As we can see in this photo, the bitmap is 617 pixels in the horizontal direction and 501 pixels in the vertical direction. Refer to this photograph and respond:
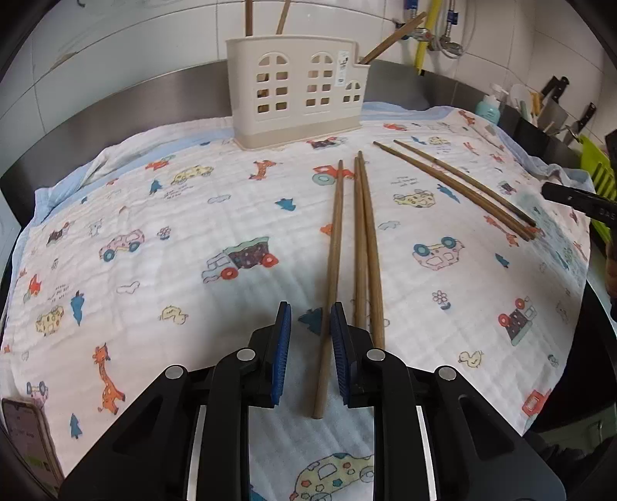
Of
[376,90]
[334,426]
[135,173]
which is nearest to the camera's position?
[334,426]

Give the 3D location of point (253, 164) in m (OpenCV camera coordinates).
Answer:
(-0.063, -0.093, 0.243)

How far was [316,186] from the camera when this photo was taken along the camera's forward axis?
0.220m

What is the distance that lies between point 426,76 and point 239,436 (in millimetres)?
686

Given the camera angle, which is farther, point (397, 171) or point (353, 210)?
point (397, 171)

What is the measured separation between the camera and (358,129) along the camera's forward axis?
32.8cm

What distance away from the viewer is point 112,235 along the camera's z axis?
0.549ft

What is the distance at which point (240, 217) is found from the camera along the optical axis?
18.7 centimetres

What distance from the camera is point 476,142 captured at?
0.376m

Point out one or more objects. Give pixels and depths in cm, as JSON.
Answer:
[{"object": "printed cloth", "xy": [153, 216], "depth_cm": 18.5}, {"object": "cream utensil holder", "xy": [297, 88], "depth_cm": 23.1}]

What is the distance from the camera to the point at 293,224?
0.186 m

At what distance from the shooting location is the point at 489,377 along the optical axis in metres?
0.106

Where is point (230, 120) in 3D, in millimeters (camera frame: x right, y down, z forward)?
(-126, -201, 316)

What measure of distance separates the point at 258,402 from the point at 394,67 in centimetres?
58.1

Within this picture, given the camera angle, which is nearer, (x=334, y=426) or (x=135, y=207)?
(x=334, y=426)

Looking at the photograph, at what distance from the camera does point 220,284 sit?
146 millimetres

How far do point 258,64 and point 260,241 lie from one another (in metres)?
0.189

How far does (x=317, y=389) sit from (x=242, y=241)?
11.4cm
